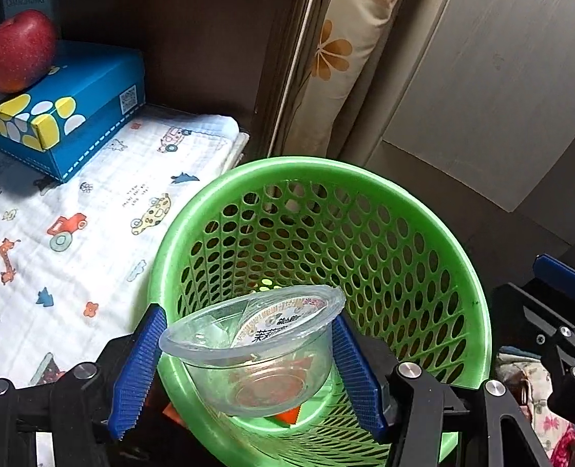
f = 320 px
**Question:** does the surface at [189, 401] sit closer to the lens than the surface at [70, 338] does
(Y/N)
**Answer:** Y

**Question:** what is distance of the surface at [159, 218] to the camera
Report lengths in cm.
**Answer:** 25.5

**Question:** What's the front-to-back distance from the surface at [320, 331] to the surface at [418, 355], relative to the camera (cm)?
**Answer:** 17.8

